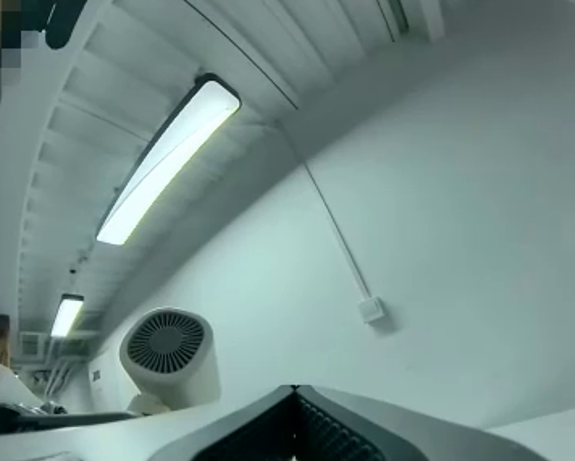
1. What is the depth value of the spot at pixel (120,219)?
1.24 meters
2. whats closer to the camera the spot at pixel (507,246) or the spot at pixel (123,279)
the spot at pixel (507,246)
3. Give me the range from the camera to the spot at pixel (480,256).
0.71 meters
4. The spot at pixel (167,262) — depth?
1.97 meters
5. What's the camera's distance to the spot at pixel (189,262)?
1.75 meters
